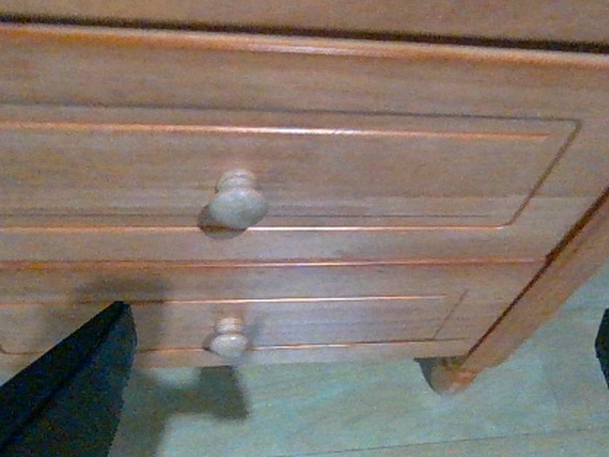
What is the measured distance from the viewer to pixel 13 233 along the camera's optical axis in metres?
0.25

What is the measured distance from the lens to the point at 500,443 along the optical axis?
0.52 m

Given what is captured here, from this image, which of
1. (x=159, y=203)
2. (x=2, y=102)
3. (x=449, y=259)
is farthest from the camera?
(x=449, y=259)

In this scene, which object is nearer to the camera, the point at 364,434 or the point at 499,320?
the point at 499,320

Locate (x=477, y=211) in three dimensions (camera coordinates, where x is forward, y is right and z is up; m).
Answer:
(0.267, 0.080, 0.008)

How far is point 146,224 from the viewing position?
0.25 meters

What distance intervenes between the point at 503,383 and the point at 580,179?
13.74 inches

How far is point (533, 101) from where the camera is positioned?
211 mm

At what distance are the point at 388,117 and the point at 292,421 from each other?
37.2 cm

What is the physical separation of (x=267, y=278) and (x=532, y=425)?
357 mm

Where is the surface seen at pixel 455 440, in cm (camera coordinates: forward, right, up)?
(51.7, 13.3, -18.7)

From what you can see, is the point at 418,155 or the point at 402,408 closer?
the point at 418,155

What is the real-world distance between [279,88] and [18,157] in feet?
0.33

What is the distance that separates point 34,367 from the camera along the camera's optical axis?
8.2cm

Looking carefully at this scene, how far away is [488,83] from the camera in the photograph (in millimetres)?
201

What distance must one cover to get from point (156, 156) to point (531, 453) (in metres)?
0.45

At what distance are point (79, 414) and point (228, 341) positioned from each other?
26.4cm

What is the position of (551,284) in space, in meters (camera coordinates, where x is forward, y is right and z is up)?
(0.331, 0.141, -0.032)

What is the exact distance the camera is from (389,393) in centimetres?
53.6

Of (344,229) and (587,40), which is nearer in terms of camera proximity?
(587,40)

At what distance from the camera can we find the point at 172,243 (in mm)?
265

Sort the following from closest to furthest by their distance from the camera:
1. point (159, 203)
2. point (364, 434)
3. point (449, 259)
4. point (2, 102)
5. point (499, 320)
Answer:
1. point (2, 102)
2. point (159, 203)
3. point (449, 259)
4. point (499, 320)
5. point (364, 434)

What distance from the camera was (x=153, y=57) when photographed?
0.18 meters
